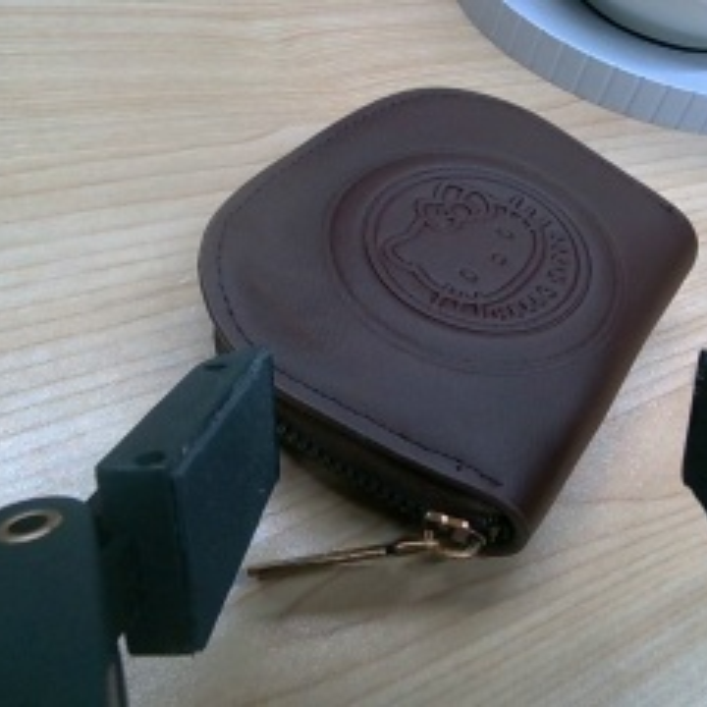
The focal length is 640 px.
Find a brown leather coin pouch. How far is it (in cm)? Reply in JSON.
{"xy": [449, 266], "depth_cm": 13.2}
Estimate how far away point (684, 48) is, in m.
0.253
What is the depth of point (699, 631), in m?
0.125
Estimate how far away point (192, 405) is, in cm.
7.6
